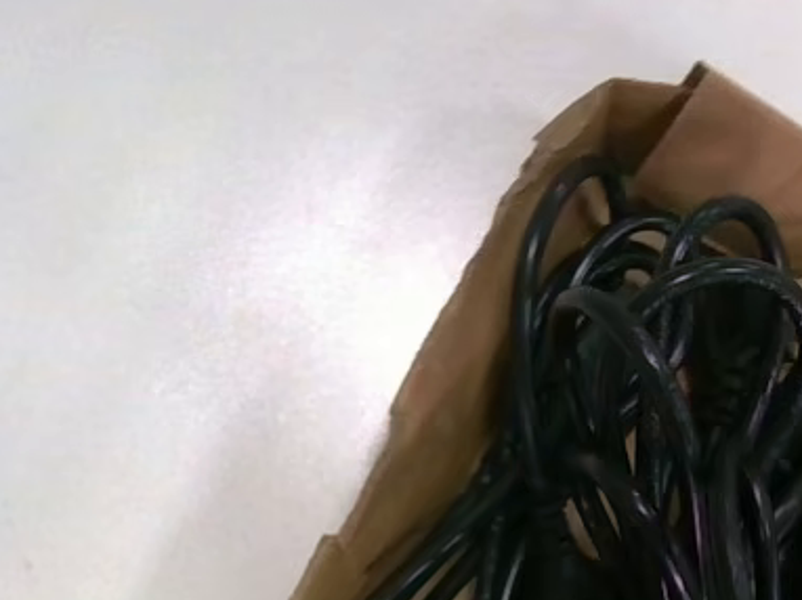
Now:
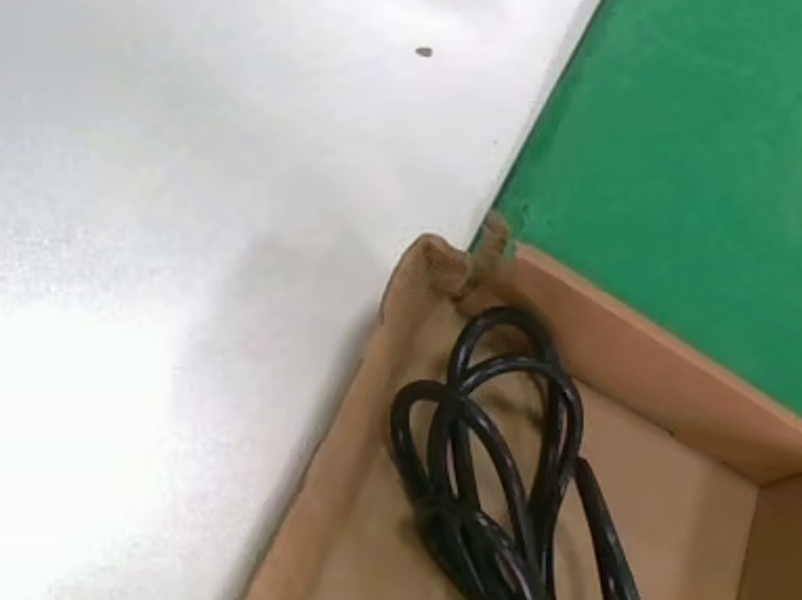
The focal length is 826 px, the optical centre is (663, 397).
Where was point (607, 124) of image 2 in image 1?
out of view
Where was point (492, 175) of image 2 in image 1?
out of view
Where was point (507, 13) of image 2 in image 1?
out of view
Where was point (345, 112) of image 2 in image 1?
out of view
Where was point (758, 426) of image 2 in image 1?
out of view
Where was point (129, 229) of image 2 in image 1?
out of view
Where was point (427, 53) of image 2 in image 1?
out of view
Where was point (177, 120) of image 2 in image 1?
out of view
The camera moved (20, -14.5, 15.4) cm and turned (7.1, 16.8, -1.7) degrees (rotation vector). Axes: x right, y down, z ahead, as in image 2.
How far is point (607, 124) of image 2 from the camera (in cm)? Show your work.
In image 1: out of view, so can't triangulate
Estimated depth ≈ 40.6 cm
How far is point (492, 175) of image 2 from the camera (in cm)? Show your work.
In image 1: out of view, so can't triangulate
Estimated depth ≈ 36.5 cm
